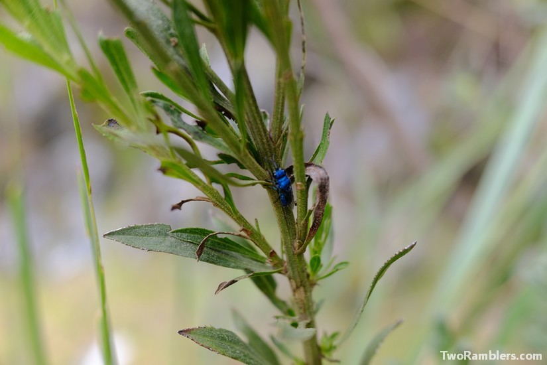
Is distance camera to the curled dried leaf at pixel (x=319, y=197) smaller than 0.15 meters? yes
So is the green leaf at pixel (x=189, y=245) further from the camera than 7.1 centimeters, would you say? yes
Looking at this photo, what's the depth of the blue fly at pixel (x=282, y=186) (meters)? Approximately 0.123 meters.
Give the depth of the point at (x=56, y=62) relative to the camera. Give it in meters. It's roughly 0.102 meters from the lens.
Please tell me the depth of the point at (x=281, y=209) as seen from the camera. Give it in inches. Maybe 5.0 inches.
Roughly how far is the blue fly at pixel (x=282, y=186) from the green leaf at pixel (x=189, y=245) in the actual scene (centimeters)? 2.3 centimeters or so.
